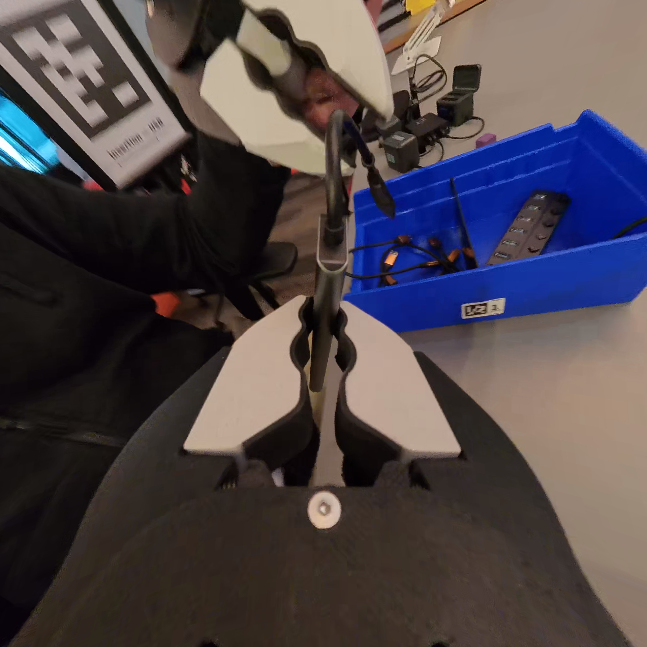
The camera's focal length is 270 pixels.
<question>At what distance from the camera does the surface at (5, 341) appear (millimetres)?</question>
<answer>That's 242 mm.</answer>
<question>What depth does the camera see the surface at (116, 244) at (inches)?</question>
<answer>Its depth is about 13.3 in.</answer>
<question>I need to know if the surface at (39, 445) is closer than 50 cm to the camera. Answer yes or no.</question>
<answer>Yes</answer>
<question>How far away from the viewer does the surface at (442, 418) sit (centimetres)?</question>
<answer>It's about 7.1 cm away.</answer>
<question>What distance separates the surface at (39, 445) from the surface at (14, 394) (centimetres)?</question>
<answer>That's roughly 5.1 cm.</answer>
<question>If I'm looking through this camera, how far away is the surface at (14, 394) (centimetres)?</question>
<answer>Depth: 24.0 cm.</answer>
